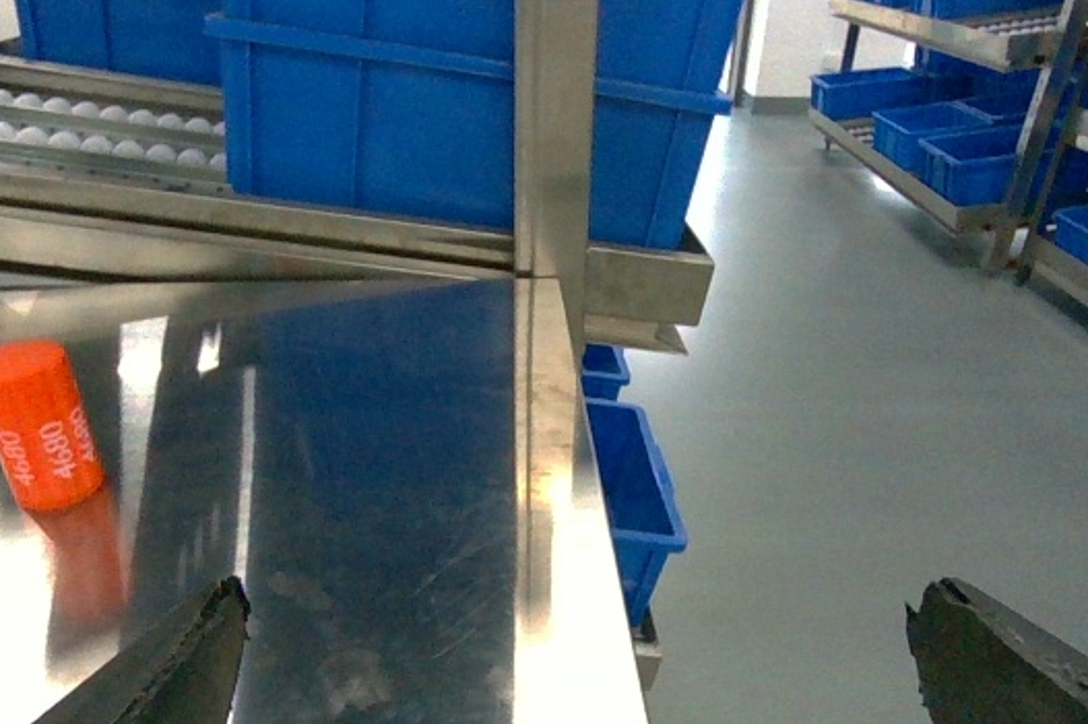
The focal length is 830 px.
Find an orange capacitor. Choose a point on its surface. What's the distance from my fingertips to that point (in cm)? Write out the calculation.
Where the fingertips would meet: at (573, 603), depth ≈ 10.1 cm
Orange capacitor: at (25, 388), depth ≈ 41.8 cm
Forward = object depth - fingertip depth = 41.8 - 10.1 = 31.7 cm
Right of the fingertips ≈ -25.1 cm
Down from the fingertips ≈ -3.7 cm
Straight-line distance = √(forward² + right² + down²) = √(31.7² + (-25.1)² + (-3.7)²) = 40.6 cm
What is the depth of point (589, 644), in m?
0.371
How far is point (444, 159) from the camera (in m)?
0.788
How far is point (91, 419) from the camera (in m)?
0.536
